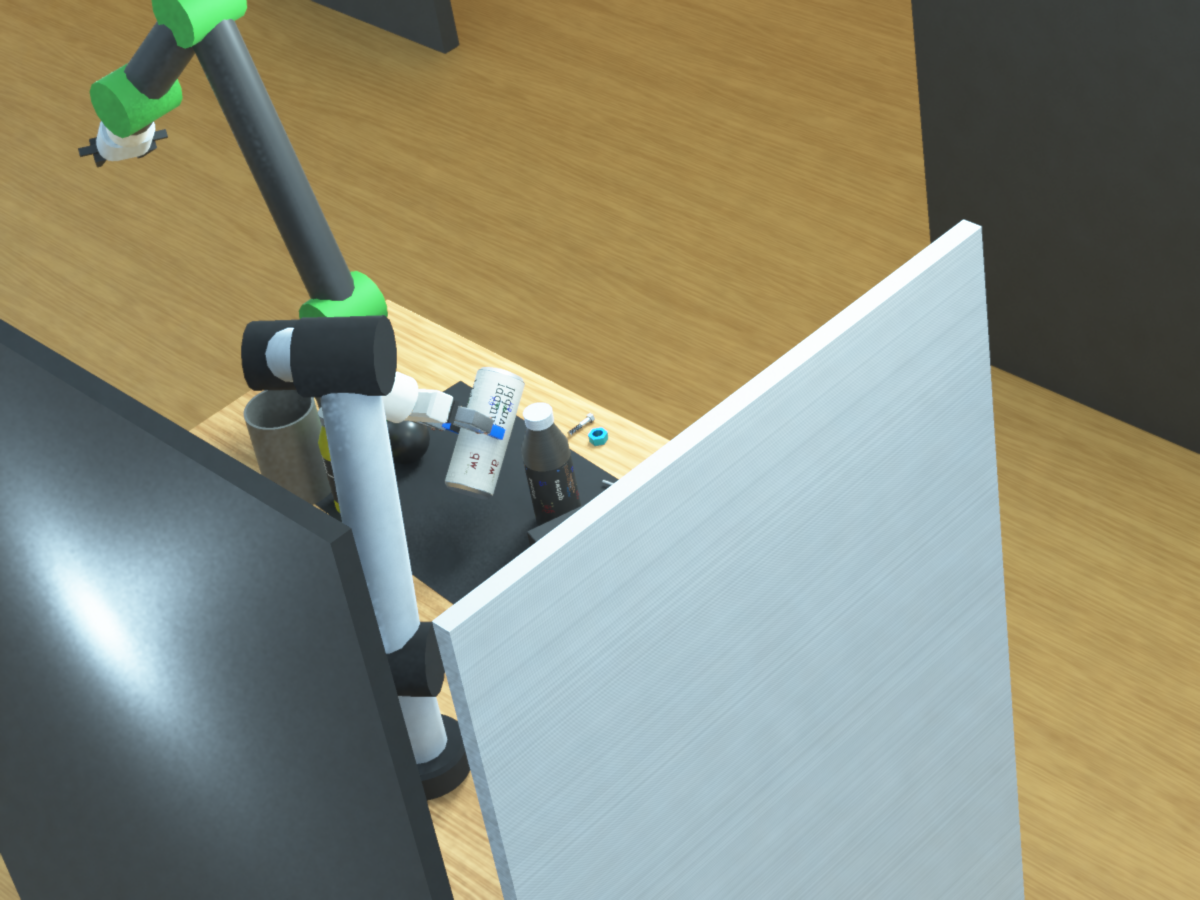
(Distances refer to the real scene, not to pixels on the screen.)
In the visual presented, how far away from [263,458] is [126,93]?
1.378 feet

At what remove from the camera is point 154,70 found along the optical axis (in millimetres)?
2663

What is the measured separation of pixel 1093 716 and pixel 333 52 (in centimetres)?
256.6

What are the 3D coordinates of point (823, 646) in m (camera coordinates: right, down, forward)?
(0.204, 0.180, 2.278)

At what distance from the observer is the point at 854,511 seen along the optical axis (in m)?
2.232

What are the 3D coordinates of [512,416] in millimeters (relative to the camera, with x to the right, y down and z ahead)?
(-93, -36, 2651)

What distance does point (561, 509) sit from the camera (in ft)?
8.671

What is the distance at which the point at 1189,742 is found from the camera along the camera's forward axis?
3.455 m

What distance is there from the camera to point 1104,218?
12.432ft

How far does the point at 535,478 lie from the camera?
2.620m

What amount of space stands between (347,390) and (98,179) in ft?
10.107

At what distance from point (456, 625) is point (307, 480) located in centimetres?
87.9

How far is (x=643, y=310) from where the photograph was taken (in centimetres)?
445.6

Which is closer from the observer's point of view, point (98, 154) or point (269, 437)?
point (269, 437)

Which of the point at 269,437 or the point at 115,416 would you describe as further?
the point at 269,437

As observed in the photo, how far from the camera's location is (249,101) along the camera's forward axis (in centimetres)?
265.6
